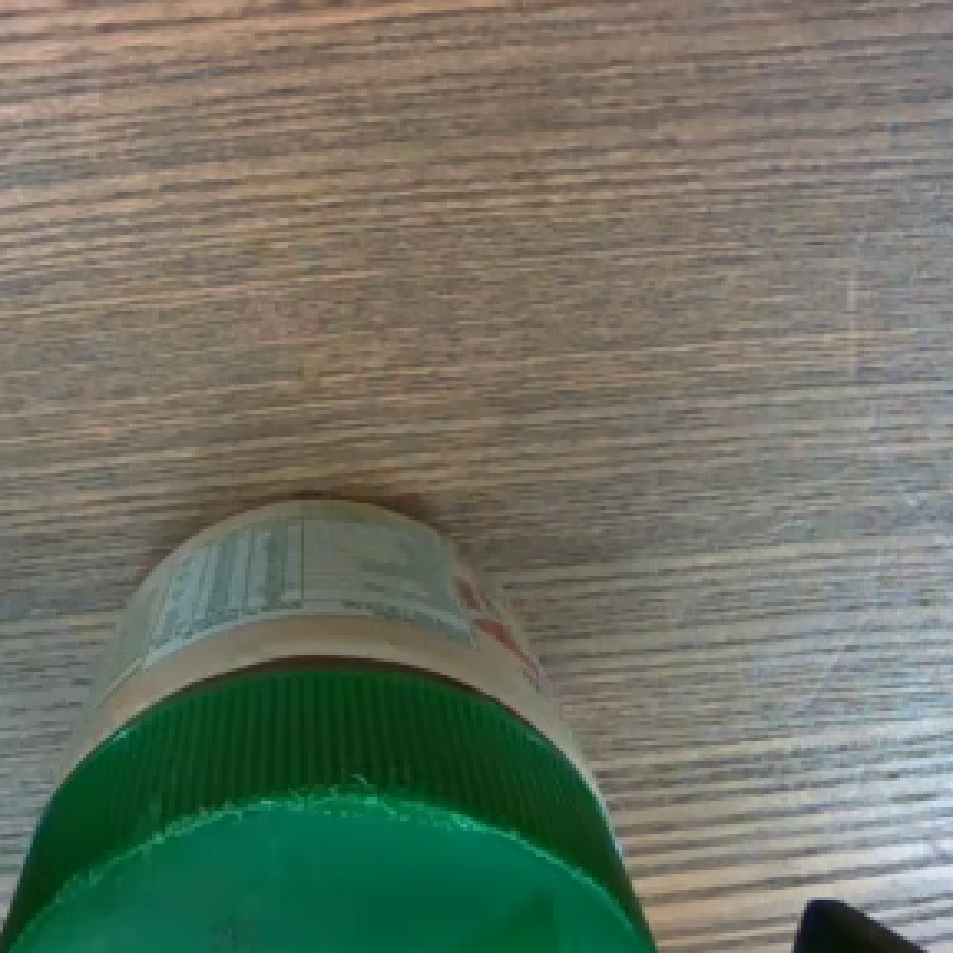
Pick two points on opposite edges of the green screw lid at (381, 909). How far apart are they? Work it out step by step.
Actual size ≈ 5.5 cm
Endpoints: (11, 909), (636, 909)
Size in the image = 636 − 11 = 625 px
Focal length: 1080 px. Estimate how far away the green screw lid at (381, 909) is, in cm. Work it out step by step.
Distance from the camera = focal length × actual size / size in the image = 1080 × 5.5 / 625 = 9.5 cm
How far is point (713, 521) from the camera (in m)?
0.17
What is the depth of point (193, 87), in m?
0.14
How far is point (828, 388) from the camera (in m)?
0.16
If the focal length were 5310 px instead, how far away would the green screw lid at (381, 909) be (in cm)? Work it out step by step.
Distance from the camera = focal length × actual size / size in the image = 5310 × 5.5 / 625 = 46.7 cm
